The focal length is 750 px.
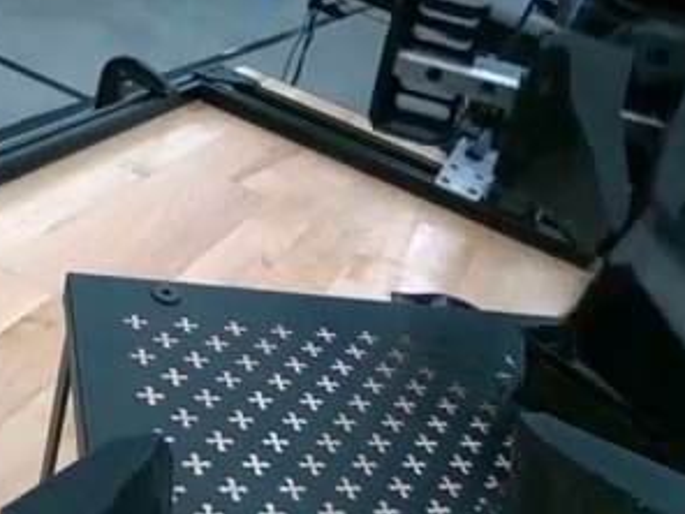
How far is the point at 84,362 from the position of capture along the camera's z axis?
203mm

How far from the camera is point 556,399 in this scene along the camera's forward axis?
0.25 m

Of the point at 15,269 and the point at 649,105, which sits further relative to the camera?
the point at 15,269

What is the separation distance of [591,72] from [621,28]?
3.9 cm

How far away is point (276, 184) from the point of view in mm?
717

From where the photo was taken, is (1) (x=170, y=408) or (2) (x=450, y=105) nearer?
(1) (x=170, y=408)

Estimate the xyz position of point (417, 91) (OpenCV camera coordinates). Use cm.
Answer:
(2.8, -6.3, 29.8)

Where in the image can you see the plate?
[656, 339]

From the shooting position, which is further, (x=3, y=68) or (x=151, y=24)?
(x=151, y=24)

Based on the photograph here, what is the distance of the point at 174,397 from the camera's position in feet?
0.66

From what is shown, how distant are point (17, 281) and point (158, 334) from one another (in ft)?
0.93

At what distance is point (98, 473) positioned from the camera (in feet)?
0.27

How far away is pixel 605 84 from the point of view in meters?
0.26

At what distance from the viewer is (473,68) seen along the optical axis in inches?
11.46

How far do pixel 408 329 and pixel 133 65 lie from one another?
1.955 feet

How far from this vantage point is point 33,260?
1.594ft

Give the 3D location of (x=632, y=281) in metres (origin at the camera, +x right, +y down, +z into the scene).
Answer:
(0.078, 0.007, 0.213)

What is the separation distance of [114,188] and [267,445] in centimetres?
45.4
